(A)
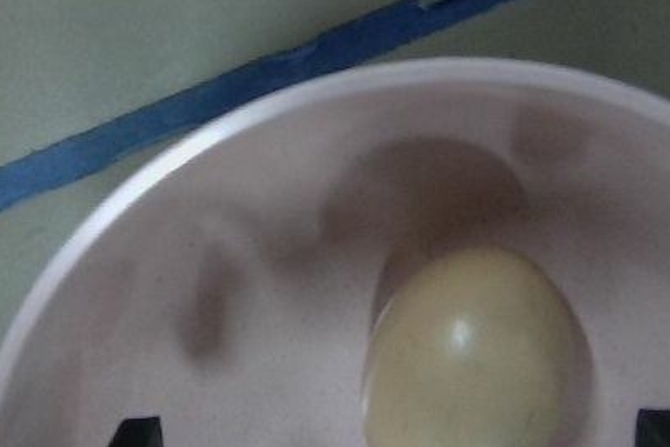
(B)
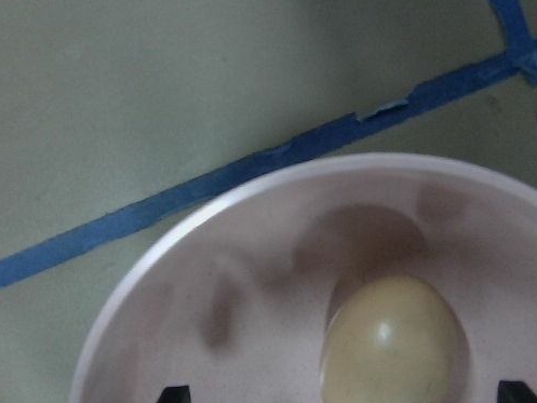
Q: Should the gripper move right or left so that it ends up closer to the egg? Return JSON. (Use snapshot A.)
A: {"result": "right"}
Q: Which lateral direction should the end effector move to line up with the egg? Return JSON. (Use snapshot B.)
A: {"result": "right"}
